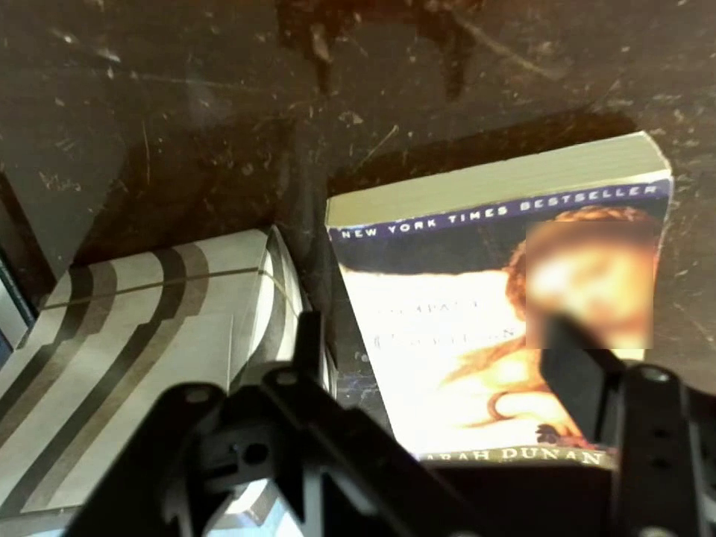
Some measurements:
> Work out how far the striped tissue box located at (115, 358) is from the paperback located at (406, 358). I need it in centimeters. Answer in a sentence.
The real-world distance between the striped tissue box located at (115, 358) and the paperback located at (406, 358) is approximately 13.6 cm.
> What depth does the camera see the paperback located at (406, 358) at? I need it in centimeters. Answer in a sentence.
The paperback located at (406, 358) is at a depth of 27.4 cm.
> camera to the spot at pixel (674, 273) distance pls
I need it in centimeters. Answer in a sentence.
The camera sees the spot at pixel (674, 273) at a depth of 27.6 cm.
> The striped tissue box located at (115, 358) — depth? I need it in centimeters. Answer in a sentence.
The striped tissue box located at (115, 358) has a depth from the camera of 20.5 cm.
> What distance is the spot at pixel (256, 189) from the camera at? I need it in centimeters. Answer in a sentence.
The range from the camera to the spot at pixel (256, 189) is 24.1 cm.
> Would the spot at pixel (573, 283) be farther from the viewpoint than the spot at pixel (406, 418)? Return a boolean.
false
